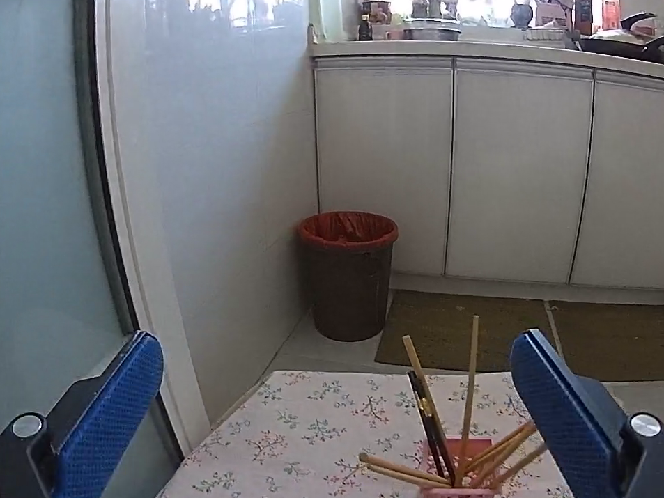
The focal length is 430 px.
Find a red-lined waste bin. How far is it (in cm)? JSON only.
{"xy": [348, 247], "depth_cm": 101.4}
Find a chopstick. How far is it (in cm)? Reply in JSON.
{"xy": [364, 457], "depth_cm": 26.8}
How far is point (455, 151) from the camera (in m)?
1.154
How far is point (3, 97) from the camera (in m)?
0.246
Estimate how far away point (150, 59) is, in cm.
54.7
